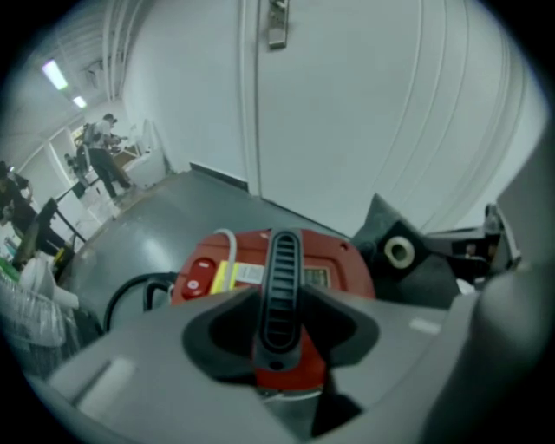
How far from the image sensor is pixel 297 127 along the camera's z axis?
1.543 feet

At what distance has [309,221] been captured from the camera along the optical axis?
75.9 centimetres

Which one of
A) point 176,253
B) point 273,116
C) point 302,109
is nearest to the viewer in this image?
point 302,109

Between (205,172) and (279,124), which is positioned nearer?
(279,124)

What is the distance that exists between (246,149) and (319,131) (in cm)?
41.7

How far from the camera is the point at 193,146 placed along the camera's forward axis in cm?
96.0

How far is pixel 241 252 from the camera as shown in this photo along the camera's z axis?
0.493 ft

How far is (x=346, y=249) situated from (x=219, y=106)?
934 millimetres

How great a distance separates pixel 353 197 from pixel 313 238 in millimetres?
478

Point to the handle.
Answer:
(282, 286)

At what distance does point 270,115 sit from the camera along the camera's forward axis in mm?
487

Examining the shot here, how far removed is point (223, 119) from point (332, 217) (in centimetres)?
85.5

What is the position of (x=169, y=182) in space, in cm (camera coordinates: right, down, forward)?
(-112.2, -39.9, 107.6)

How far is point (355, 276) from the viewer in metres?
0.132

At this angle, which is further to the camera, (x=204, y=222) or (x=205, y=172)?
(x=205, y=172)

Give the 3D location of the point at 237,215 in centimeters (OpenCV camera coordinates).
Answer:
(-26.0, -3.7, 78.0)

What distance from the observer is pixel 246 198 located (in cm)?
88.7

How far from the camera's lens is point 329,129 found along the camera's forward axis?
16.27 inches
